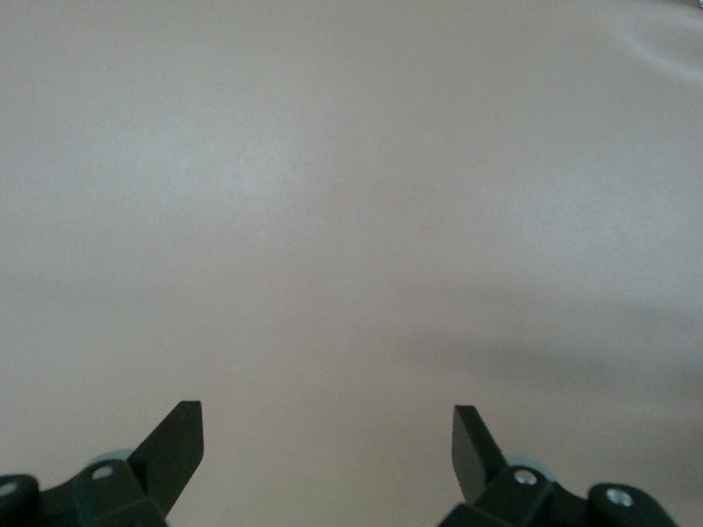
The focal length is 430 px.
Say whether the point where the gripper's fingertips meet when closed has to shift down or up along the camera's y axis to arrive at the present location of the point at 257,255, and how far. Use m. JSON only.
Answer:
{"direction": "up", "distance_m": 0.081}

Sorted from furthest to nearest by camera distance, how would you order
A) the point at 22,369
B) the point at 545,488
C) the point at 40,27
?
1. the point at 22,369
2. the point at 40,27
3. the point at 545,488

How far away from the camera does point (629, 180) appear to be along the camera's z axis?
58.5 centimetres

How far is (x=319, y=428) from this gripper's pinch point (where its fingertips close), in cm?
49.6

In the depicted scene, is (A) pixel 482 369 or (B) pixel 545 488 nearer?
(B) pixel 545 488

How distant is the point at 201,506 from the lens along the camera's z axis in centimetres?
64.1

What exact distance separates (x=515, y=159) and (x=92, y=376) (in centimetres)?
68.4

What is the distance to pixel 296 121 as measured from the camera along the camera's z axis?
584 millimetres

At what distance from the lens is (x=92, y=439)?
0.633m

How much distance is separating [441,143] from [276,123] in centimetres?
22.8

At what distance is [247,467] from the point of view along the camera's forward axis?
0.634m

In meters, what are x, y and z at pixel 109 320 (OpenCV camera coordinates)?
(-0.357, 0.075, 0.615)

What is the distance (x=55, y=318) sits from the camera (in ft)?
2.020

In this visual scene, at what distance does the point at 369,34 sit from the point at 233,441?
611 millimetres

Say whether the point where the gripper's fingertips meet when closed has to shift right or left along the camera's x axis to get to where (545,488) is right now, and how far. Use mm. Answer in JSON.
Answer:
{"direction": "right", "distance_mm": 56}

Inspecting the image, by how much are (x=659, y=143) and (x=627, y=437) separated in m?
0.423

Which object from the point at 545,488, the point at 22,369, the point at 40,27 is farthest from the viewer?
the point at 22,369

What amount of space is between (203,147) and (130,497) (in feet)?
1.840

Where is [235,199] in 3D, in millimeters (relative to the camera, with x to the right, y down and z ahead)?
(-167, -97, 596)

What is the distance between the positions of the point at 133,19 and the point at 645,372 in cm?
87.3

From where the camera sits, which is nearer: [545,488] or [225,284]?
[545,488]

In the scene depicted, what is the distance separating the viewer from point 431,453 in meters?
0.627

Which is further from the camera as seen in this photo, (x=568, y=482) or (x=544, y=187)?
(x=568, y=482)

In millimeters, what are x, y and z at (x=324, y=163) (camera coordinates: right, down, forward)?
(-42, -146, 589)

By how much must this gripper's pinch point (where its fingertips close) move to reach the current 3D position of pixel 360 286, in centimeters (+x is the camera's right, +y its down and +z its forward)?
(1.9, -3.7, 44.1)

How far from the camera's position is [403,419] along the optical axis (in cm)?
62.3

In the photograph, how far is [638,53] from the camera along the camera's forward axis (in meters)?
0.568
